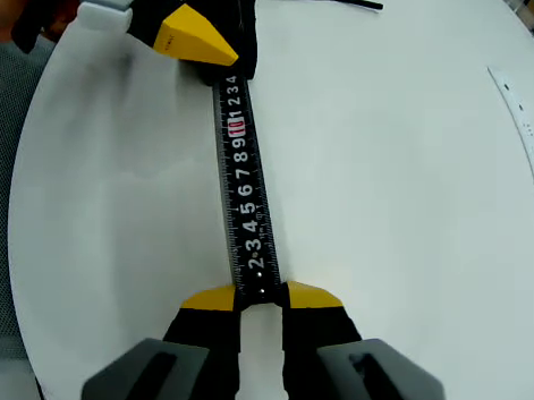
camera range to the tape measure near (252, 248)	12 centimeters
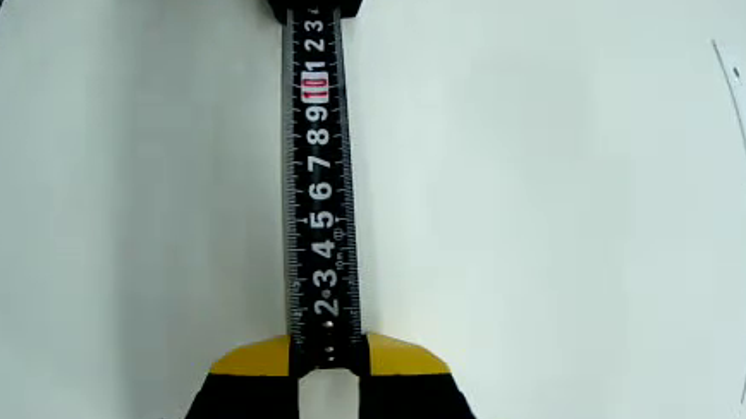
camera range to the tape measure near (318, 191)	12 centimeters
